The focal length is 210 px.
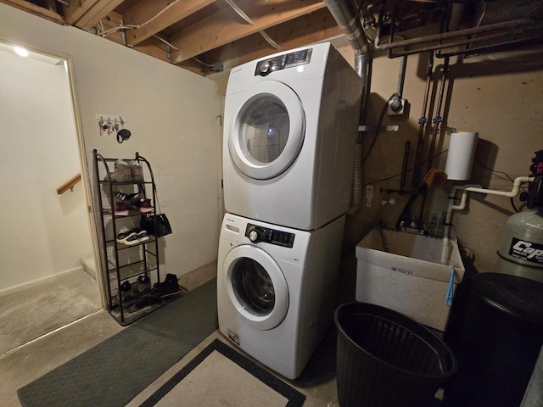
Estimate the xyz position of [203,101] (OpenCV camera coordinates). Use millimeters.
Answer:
(-771, -1155, 2406)

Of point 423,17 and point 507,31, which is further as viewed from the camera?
point 423,17

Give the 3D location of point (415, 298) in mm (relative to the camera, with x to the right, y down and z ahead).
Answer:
(769, 510, 1139)

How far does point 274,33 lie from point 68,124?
2.40m

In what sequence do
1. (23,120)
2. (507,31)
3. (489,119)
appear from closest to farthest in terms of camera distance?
1. (507,31)
2. (489,119)
3. (23,120)

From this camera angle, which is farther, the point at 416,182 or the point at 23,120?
the point at 23,120

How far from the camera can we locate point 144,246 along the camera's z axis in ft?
6.69

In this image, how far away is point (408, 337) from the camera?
1110 millimetres

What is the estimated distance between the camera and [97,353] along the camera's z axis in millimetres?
1444

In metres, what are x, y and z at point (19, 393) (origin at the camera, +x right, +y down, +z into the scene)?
(-1.40, 1.06, 1.18)

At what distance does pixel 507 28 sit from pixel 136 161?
101 inches

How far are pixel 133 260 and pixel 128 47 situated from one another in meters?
1.90

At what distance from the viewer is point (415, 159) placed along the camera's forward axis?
5.00 feet

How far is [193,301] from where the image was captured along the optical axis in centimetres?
200

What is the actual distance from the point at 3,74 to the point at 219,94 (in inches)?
74.3

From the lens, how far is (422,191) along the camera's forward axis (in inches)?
59.7

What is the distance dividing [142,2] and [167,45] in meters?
0.43

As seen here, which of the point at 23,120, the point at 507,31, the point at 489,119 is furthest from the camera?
the point at 23,120

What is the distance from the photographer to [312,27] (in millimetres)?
1764

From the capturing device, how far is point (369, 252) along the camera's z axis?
4.05ft

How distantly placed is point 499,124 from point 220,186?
8.26 ft

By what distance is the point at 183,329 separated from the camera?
167 cm

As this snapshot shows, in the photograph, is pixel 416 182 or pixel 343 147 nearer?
pixel 343 147
